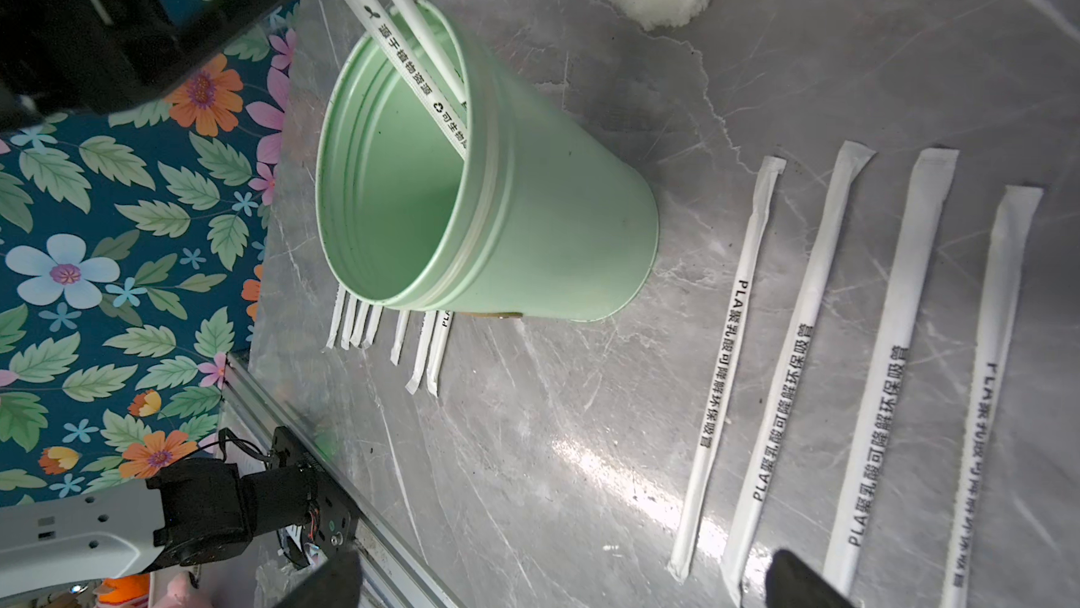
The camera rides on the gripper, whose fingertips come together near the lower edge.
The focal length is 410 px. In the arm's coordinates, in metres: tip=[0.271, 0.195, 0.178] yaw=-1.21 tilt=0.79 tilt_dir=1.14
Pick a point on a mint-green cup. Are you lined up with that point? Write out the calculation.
Mint-green cup: pixel (521, 227)
Where the gripper would land if it went straight down: (724, 455)
Error right in the picture ≈ -0.042 m
Error up in the picture ≈ 0.095 m
Picture right, in the arm's axes = (cos(yaw), sin(yaw)) = (cos(-1.21), sin(-1.21)) = (0.353, -0.936)
Picture up, in the arm's axes = (-sin(yaw), cos(yaw)) = (0.936, 0.353)
Move = error right × picture right + error up × picture up = -0.042 × (0.353, -0.936) + 0.095 × (0.936, 0.353) = (0.074, 0.073) m
Goal = tip + move = (0.271, 0.195) + (0.074, 0.073) = (0.345, 0.268) m
Length of the move = √(0.074² + 0.073²) = 0.104 m
Lined up (within 0.02 m)? 0.104 ≥ 0.02, so no
